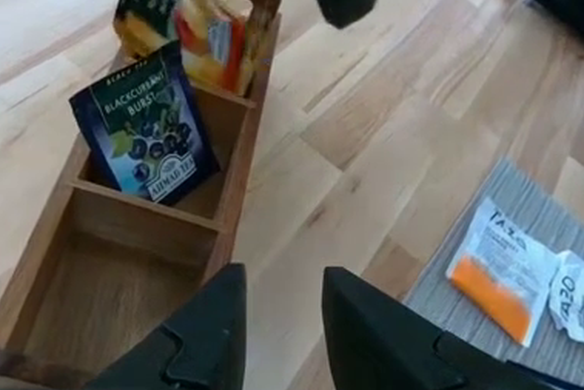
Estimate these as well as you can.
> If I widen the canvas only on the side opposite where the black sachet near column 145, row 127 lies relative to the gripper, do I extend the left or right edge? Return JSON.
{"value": "right"}
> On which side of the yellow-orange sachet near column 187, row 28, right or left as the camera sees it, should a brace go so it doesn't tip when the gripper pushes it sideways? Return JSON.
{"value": "left"}
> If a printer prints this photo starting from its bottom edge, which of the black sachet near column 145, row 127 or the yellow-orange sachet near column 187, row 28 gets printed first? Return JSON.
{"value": "the black sachet"}
